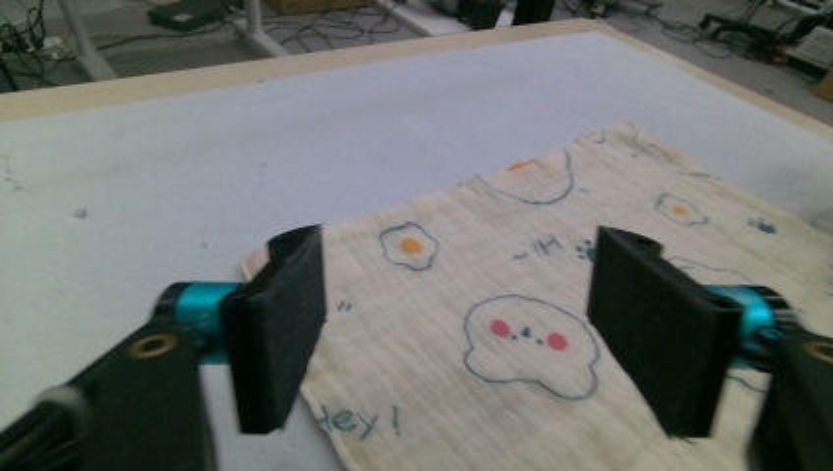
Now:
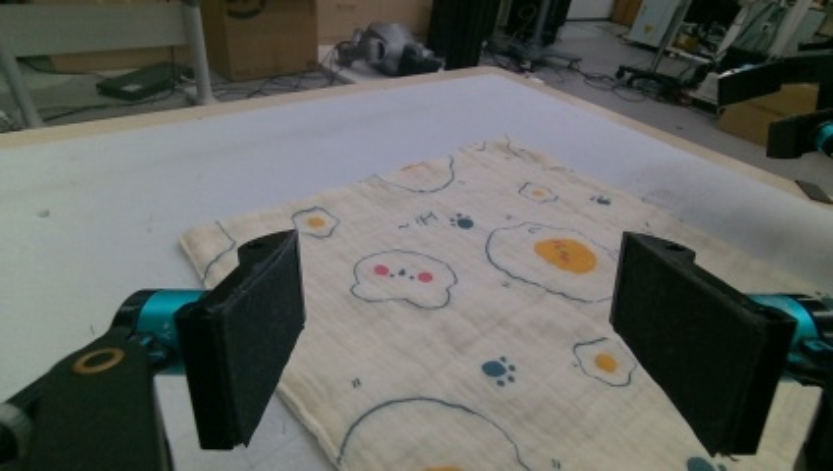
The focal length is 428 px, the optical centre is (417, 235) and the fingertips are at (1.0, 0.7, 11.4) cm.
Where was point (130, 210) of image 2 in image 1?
[181, 213]
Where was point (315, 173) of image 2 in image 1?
[403, 169]
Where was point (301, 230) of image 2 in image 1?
[392, 257]
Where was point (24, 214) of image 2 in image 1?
[59, 214]
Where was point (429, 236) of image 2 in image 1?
[553, 274]
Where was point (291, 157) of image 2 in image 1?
[372, 143]
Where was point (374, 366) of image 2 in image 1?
out of view
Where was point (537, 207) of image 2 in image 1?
[682, 232]
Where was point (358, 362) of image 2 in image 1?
out of view
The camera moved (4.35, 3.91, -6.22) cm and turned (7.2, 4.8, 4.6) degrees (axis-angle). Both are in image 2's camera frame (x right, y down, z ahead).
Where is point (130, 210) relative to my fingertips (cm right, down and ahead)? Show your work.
Match in image 1: (181, 213)
Lens distortion: small
With the camera's turn undone = (181, 213) rotated by (-7.2, -4.8, -4.6) degrees = (132, 289)
Parallax in y = 289 − 210 = 79 px
Pixels from centre = 289 − 235 = 54 px
Depth = (focal length × move down − pixels from centre × move ahead) ÷ parallax = (428 × 3.91 − 54 × (-6.22)) ÷ 79 = (1673.48 − (-335.88)) ÷ 79 = 2009.36 ÷ 79 = 25.4 cm
Right of the camera ≈ -17.2 cm
Down from the camera ≈ -1.5 cm
From the fingertips = (right, down, depth) − fingertips = (-17.2, -1.5, 25.4) − (1.0, 0.7, 11.4) = (-18.2, -2.2, 14.0) cm
Between the fingers? no
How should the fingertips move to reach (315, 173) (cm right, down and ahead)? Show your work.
Match in image 1: (403, 169)
Lens distortion: small
With the camera's turn undone = (403, 169) rotated by (-7.2, -4.8, -4.6) degrees = (364, 226)
Parallax in y = 226 − 173 = 53 px
Pixels from centre = 226 − 235 = -9 px
Depth = (focal length × move down − pixels from centre × move ahead) ÷ parallax = (428 × 3.91 − (-9) × (-6.22)) ÷ 53 = (1673.48 − 55.98) ÷ 53 = 1617.5 ÷ 53 = 30.5 cm
Right of the camera = (x − centre x) × depth ÷ focal length = (315 − 417) × 30.5 ÷ 428 = -7.3 cm
Down from the camera = (y − centre y) × depth ÷ focal length = (173 − 235) × 30.5 ÷ 428 = -4.4 cm
From the fingertips = (right, down, depth) − fingertips = (-7.3, -4.4, 30.5) − (1.0, 0.7, 11.4) = (-8.3, -5.1, 19.1) cm
Between the fingers? no
